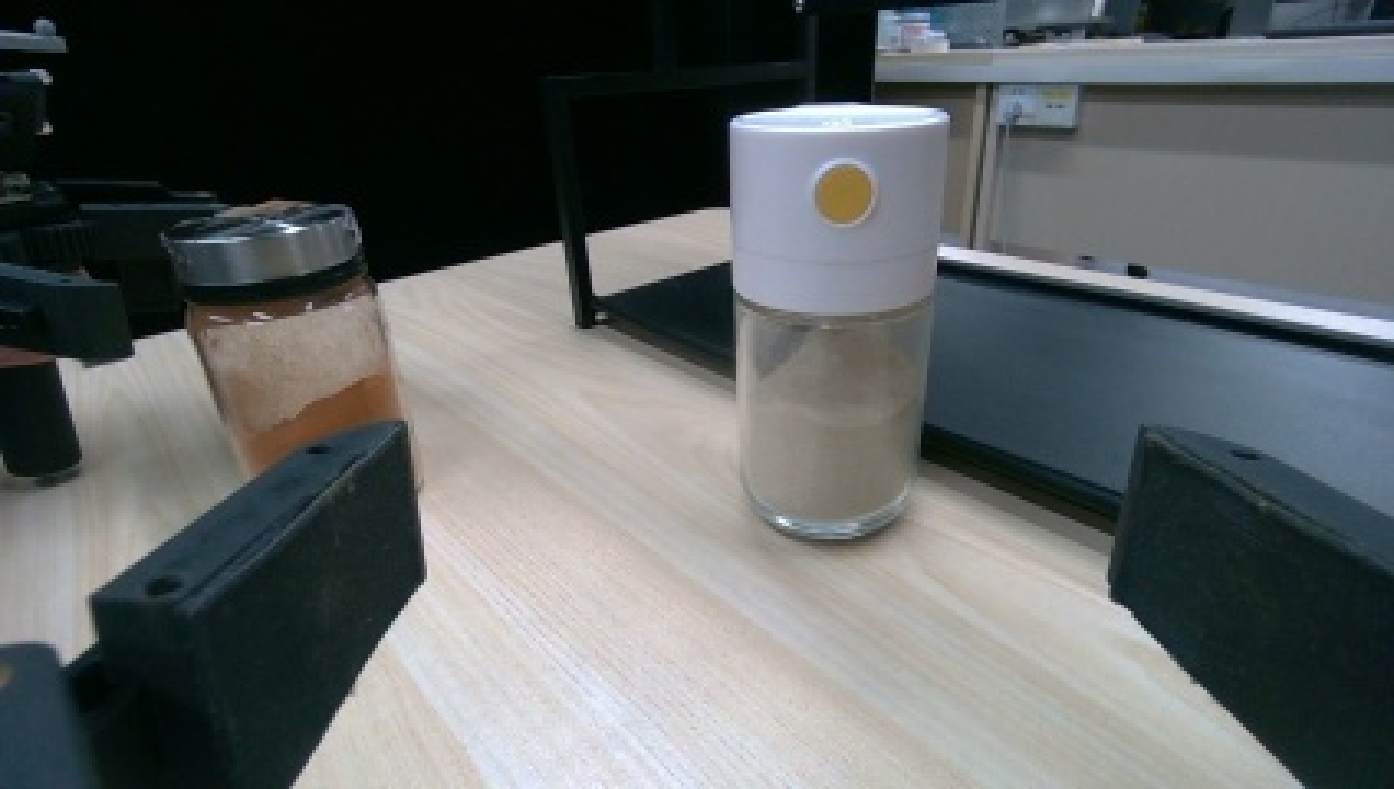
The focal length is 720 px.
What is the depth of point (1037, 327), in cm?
36.7
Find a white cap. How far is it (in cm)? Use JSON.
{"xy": [833, 162], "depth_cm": 17.9}
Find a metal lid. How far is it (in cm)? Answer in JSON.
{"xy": [258, 248], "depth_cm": 20.8}
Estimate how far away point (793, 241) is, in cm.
19.1
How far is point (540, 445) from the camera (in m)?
0.296
